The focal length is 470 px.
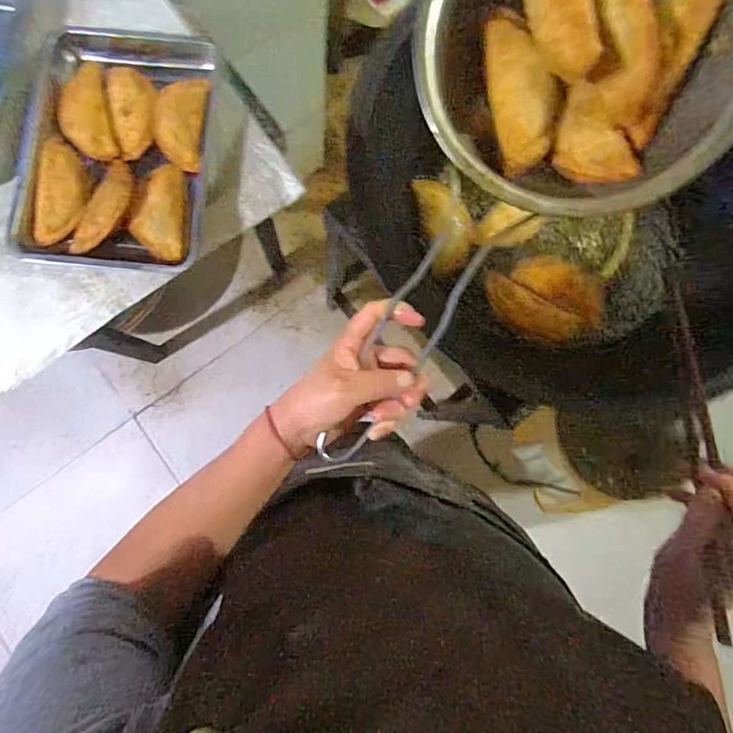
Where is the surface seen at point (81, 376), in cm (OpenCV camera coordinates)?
(-37.4, 1.3, 58.6)

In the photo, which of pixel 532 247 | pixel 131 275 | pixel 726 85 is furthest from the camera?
pixel 532 247

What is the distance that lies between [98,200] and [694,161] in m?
0.653

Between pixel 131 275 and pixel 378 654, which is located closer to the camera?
pixel 378 654

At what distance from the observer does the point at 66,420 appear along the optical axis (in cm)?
59.6

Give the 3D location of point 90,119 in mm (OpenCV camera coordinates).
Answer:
(-381, -340, 605)

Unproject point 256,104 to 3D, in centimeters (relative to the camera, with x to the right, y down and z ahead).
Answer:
(-16.0, -37.6, 64.5)

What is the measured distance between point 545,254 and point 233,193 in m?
0.440

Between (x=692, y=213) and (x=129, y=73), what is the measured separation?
2.594ft

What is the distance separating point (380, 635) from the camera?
362mm

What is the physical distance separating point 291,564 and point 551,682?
0.654 ft

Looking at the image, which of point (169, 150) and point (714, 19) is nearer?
point (714, 19)

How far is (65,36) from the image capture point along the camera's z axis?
0.600 meters

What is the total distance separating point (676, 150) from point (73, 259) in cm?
66.3

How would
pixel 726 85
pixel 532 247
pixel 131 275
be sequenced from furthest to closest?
pixel 532 247
pixel 131 275
pixel 726 85

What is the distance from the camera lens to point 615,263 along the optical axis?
0.665 metres

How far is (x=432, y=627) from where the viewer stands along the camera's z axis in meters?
0.365

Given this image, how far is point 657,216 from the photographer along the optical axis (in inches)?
26.48

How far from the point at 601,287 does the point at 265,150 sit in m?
0.501

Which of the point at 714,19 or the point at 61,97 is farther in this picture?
the point at 61,97

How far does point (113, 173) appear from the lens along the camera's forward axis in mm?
606

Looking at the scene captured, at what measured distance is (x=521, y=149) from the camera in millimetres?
384

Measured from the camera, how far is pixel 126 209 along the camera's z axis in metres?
0.596
